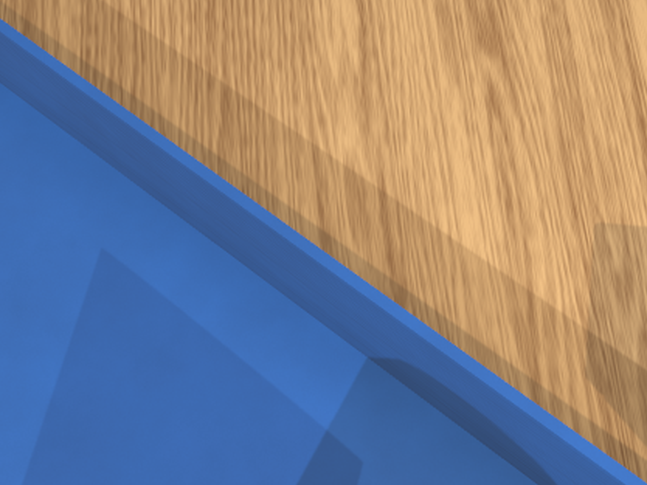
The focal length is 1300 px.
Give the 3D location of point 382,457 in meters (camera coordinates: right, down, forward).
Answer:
(0.024, 0.089, 0.539)

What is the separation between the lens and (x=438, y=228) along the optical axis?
23.03 inches

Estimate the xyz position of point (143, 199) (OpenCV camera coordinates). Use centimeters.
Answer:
(-8.4, -2.0, 59.9)

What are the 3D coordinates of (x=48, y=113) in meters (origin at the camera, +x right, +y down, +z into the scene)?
(-0.132, -0.062, 0.614)

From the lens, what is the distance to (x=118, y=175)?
1.987 feet

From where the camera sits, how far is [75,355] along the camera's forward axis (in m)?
0.568

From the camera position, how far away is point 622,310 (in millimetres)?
562

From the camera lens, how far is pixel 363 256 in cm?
58.2

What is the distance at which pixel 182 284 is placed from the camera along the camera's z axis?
57.9cm

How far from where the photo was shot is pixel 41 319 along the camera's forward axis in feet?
1.892

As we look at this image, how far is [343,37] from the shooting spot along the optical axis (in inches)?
24.90

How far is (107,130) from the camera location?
22.18 inches
